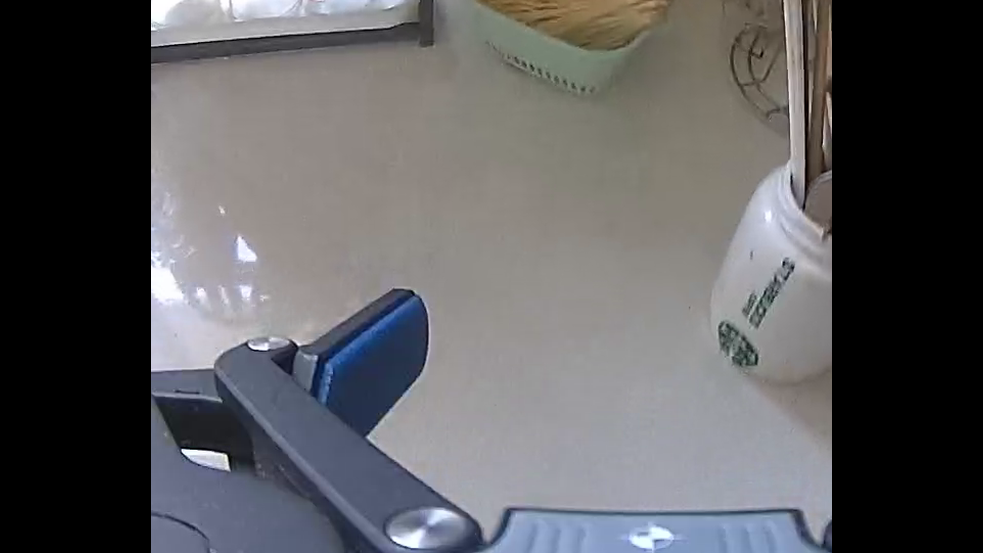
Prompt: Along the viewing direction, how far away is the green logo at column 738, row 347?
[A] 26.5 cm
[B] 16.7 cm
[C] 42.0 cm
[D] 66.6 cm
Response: [C] 42.0 cm

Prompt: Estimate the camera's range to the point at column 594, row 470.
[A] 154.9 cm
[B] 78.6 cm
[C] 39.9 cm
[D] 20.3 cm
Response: [C] 39.9 cm

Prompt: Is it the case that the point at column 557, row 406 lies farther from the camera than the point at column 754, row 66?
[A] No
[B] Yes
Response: [A] No

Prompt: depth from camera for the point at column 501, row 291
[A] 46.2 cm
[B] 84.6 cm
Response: [A] 46.2 cm

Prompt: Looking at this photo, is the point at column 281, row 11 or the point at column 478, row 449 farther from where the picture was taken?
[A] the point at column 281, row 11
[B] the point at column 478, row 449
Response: [A] the point at column 281, row 11

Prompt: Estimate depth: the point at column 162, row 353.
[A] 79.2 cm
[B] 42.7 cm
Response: [B] 42.7 cm

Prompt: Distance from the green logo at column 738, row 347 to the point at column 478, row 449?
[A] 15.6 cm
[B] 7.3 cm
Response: [A] 15.6 cm

